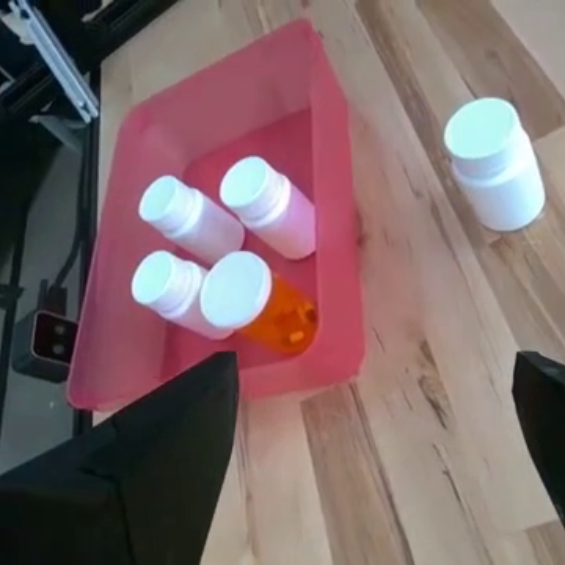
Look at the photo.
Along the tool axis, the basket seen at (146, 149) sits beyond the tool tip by 0.350m.
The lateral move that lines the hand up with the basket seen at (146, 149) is 0.172m left.
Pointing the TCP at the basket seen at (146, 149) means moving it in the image up.
